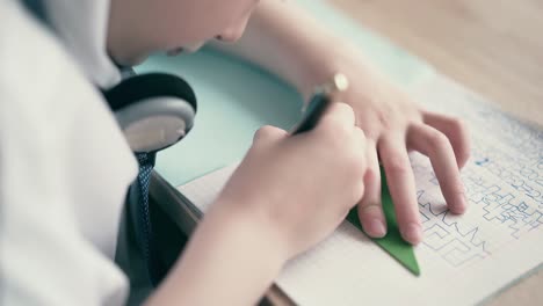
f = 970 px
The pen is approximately 1cm in width.
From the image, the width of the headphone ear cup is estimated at 5cm.
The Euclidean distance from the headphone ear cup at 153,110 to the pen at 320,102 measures 11cm.
